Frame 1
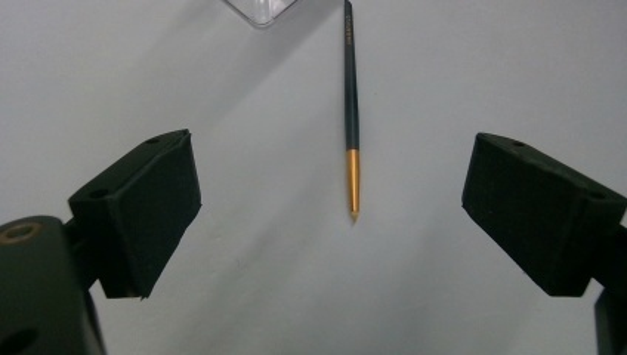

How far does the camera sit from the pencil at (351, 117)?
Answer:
190 mm
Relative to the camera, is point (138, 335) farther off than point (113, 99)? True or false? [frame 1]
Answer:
false
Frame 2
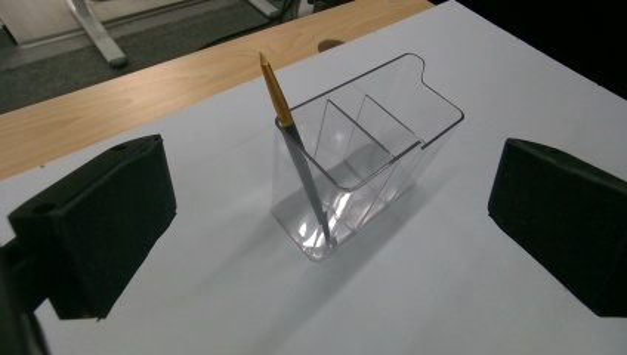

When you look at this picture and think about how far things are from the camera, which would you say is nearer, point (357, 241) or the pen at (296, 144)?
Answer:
the pen at (296, 144)
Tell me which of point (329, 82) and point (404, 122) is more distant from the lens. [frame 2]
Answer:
point (329, 82)
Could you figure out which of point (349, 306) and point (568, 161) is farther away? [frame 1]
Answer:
point (568, 161)
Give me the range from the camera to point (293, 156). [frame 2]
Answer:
177 mm
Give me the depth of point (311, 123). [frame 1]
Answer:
192 mm
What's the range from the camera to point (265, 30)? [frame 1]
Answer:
208 mm
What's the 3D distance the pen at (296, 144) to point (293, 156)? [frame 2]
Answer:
9 mm
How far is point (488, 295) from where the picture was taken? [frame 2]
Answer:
242 mm
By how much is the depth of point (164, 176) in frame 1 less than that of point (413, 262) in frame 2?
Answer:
168 mm
